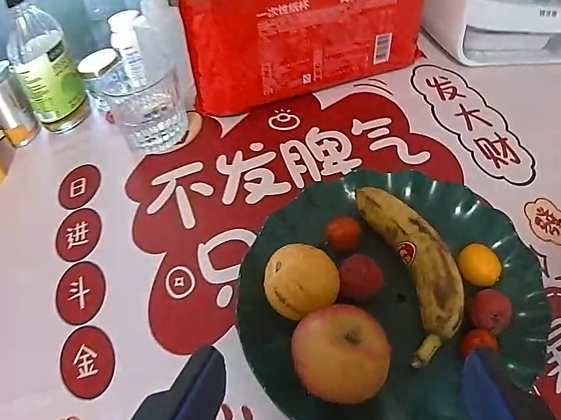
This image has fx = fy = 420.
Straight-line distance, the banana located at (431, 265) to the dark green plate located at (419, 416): 10.8 centimetres.
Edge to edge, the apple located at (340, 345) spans 6.1 centimetres.
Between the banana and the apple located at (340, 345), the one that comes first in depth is the apple.
